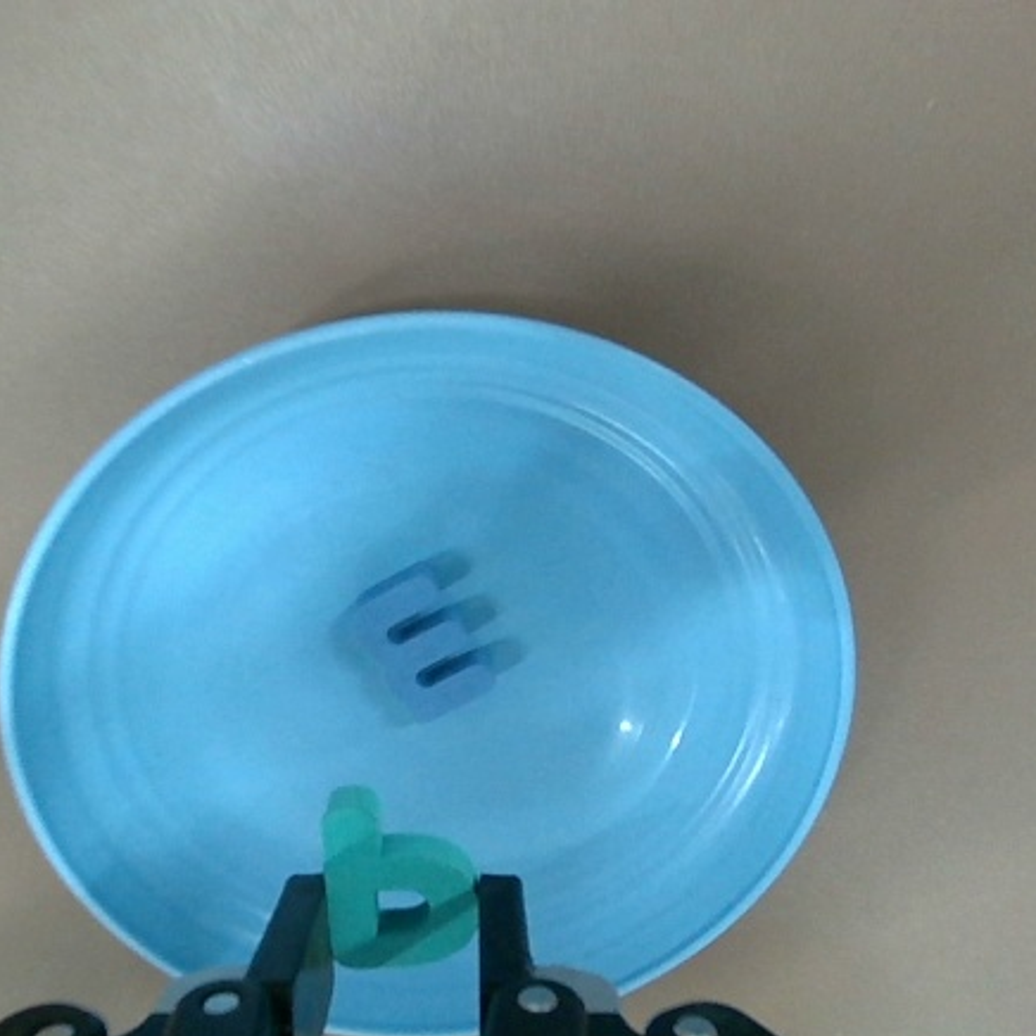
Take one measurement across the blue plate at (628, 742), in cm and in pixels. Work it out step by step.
Actual span ≈ 18.7 cm
Edge pixels: (6, 631), (852, 663)
Span in pixels = √((852 − 6)² + (663 − 631)²) = 847 px
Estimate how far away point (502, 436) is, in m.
0.204
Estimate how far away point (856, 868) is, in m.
0.273
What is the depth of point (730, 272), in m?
0.201
